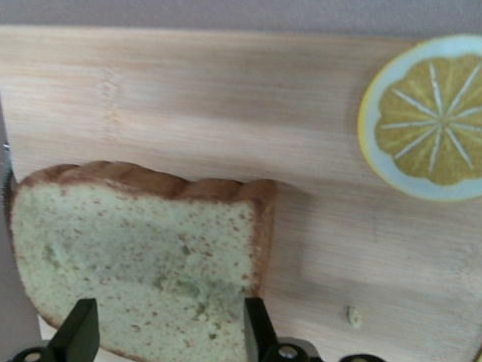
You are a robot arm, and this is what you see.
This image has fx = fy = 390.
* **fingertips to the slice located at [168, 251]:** 2.8 centimeters
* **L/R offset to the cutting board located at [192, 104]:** right by 0.9 centimeters
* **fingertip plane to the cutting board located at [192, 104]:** 1.6 centimeters
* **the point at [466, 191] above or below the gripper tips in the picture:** above
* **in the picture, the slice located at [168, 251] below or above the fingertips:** above
